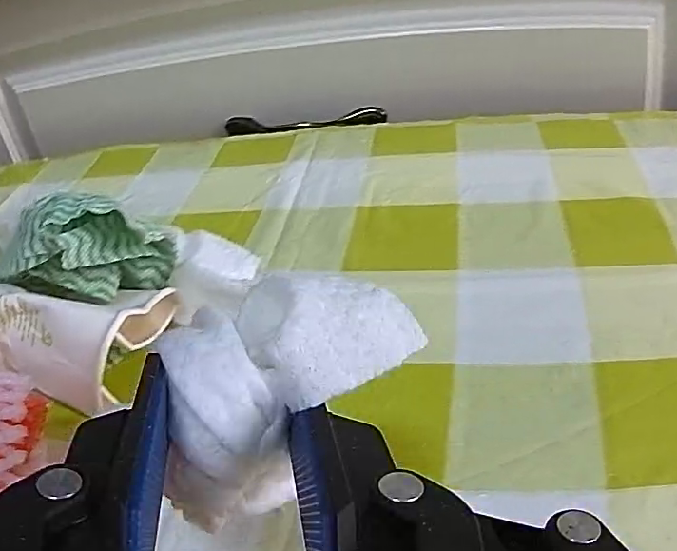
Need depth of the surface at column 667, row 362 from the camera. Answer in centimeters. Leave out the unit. 20.8
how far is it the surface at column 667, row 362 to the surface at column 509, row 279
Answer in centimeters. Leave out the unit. 8.4
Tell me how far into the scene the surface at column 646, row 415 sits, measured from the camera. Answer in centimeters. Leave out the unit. 19.2
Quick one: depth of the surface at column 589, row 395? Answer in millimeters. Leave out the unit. 205
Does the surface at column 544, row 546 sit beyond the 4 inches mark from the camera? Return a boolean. False
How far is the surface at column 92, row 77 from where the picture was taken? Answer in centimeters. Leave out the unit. 44.6
